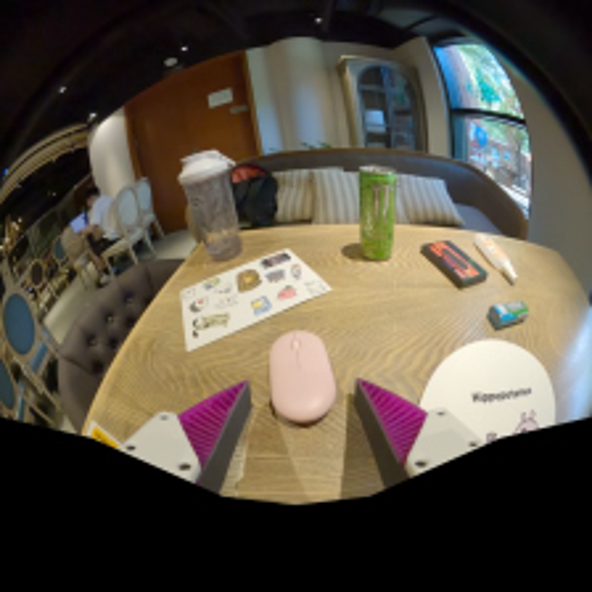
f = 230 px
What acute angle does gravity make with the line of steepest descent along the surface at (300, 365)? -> 88 deg
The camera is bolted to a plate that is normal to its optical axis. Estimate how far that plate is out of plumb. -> 39 deg
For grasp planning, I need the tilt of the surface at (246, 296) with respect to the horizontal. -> 1 deg
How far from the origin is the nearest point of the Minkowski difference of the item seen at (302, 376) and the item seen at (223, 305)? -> 7 cm
